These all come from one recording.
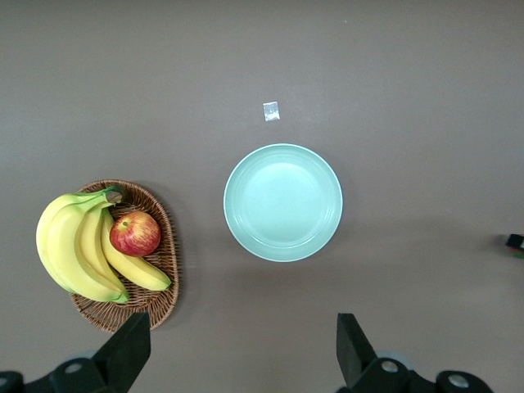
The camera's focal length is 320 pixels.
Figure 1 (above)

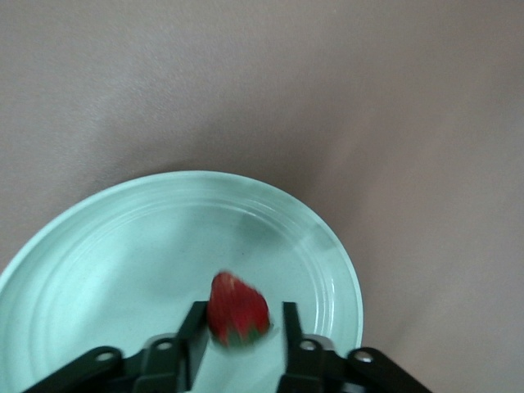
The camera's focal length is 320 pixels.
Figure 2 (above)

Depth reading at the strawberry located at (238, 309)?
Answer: About 0.142 m.
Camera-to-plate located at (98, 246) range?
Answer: That's 0.165 m.
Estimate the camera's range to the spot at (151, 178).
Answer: 0.152 m from the camera.
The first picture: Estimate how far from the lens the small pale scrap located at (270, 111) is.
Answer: Looks like 0.535 m.
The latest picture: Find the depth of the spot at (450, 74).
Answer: That's 0.211 m.
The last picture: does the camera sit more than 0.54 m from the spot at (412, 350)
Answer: nope
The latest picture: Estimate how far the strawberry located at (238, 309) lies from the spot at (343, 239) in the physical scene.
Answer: Straight line: 0.097 m.
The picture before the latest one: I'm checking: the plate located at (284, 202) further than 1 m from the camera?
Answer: nope
